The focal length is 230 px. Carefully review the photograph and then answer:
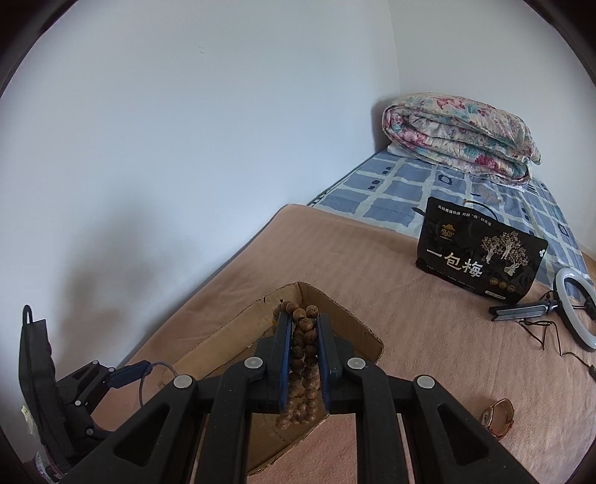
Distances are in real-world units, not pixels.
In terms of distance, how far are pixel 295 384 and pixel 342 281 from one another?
12.07 inches

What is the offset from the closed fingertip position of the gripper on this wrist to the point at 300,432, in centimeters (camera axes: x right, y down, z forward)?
(-0.1, 18.0, 9.6)

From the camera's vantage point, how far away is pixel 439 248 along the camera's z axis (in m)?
0.345

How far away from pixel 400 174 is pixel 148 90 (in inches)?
32.17

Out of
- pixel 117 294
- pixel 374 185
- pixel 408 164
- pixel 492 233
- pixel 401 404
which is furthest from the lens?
pixel 408 164

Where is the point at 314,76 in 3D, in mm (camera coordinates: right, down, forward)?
(41, -508, 489)

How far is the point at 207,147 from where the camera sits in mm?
358

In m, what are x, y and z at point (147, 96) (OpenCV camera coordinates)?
(-0.235, -0.249, 0.226)

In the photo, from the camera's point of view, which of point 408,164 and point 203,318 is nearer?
point 203,318

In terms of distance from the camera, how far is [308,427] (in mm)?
229

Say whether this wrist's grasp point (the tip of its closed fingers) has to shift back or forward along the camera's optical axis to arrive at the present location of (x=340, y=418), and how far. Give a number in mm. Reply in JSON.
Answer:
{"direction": "forward", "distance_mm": 108}

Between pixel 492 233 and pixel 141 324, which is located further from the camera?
pixel 141 324

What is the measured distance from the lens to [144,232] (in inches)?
12.54

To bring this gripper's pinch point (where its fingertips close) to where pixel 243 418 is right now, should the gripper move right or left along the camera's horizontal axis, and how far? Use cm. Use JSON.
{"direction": "left", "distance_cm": 1.7}

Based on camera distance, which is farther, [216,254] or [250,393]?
[216,254]

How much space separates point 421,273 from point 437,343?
0.488ft

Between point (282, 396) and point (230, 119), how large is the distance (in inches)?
17.94

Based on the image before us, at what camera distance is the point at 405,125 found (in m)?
0.788

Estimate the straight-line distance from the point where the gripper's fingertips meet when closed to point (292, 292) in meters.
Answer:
0.216

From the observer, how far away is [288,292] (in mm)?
339

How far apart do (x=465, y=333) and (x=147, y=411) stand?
402 mm

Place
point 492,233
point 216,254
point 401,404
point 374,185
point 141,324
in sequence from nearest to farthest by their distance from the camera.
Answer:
point 401,404 → point 492,233 → point 141,324 → point 216,254 → point 374,185

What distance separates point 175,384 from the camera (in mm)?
61

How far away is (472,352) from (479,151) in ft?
2.822

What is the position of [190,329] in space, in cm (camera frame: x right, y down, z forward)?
(-19.5, 12.7, 36.1)

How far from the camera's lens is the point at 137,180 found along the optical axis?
0.277 m

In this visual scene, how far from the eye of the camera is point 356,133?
771 mm
